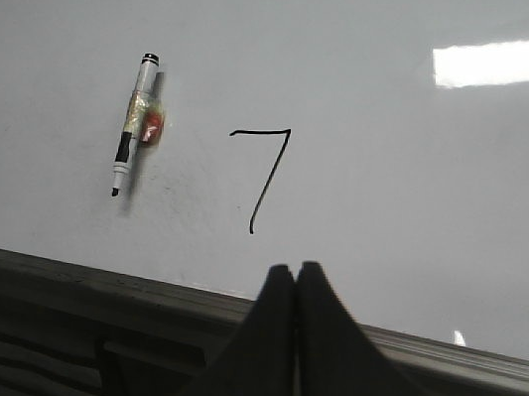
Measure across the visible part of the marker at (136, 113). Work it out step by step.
Real span ~ 13.5 cm
Opposite edges: (113, 196), (153, 54)
Span in the image = sqrt((153 - 113)**2 + (196 - 54)**2) = 148 px
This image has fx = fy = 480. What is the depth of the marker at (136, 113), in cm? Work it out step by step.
Depth = focal length * real span / span in the image = 480 * 13.5 / 148 = 43.8 cm
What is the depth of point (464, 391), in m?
0.298
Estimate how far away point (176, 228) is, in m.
0.412
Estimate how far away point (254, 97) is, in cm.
42.0
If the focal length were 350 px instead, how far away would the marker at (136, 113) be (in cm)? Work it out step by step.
Depth = focal length * real span / span in the image = 350 * 13.5 / 148 = 31.9 cm
